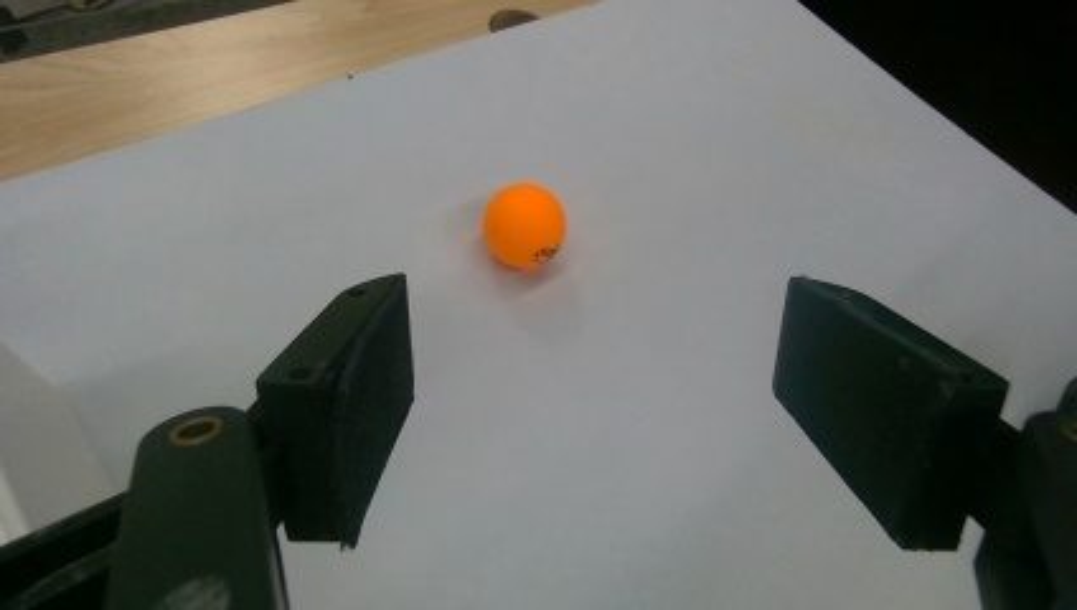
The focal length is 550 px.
> Does a 0.06 m opening suffice to grasp the round orange ball across its width? Return a boolean.
True
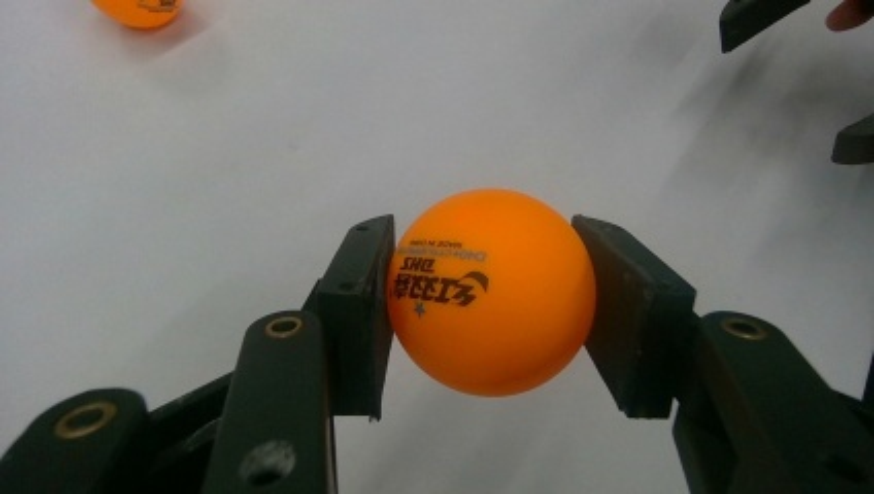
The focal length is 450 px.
> Does a 0.02 m opening suffice to grasp the ball across its width? Return a boolean.
False
